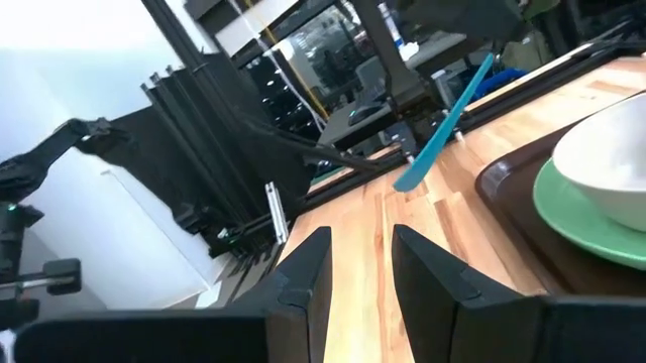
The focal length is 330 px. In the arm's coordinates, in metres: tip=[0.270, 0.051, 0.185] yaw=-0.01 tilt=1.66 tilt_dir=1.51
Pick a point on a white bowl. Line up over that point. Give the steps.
White bowl: at (600, 151)
Spot straight below the gripper: below the picture
Error right in the picture ~ 0.218 m
Error up in the picture ~ 0.218 m
Picture right, in the arm's axes = (cos(yaw), sin(yaw)) = (cos(-0.01), sin(-0.01)) = (1.000, -0.010)
Picture up, in the arm's axes = (-sin(yaw), cos(yaw)) = (0.010, 1.000)
Move = error right * picture right + error up * picture up = 0.218 * (1.000, -0.010) + 0.218 * (0.010, 1.000) = (0.220, 0.216) m
New position = tip + move = (0.270, 0.051) + (0.220, 0.216) = (0.490, 0.267) m
Distance to move = sqrt(0.220**2 + 0.216**2) = 0.308 m
Lined up before moving (within 0.02 m)? 0.308 >= 0.02, so no
